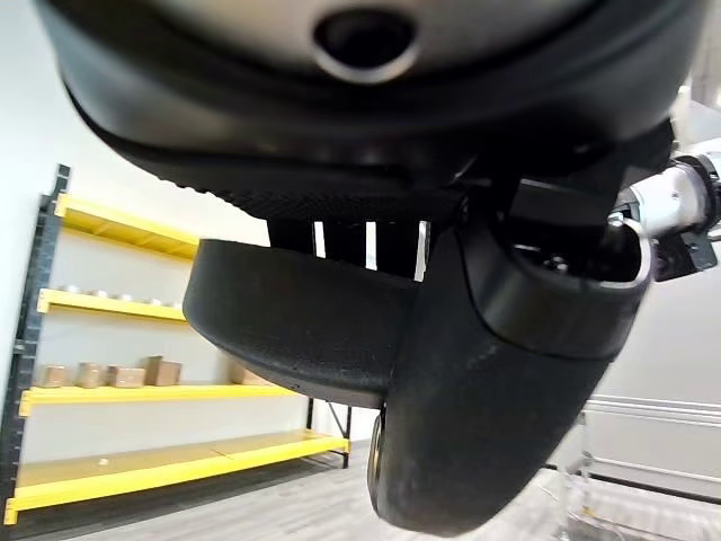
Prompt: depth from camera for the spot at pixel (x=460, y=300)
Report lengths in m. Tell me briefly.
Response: The estimated depth of the spot at pixel (x=460, y=300) from the camera is 0.070 meters.

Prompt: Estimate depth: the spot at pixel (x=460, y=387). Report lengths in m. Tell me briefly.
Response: The spot at pixel (x=460, y=387) lies at roughly 0.073 meters from the camera.

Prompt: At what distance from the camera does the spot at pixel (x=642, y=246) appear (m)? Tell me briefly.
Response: Measured from the camera, the spot at pixel (x=642, y=246) is 0.065 meters away.

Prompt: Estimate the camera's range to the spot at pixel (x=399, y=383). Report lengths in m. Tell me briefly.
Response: The distance from the camera to the spot at pixel (x=399, y=383) is 0.084 meters.

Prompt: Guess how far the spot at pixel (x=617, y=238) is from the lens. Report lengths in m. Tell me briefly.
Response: The depth of the spot at pixel (x=617, y=238) is 0.066 meters.

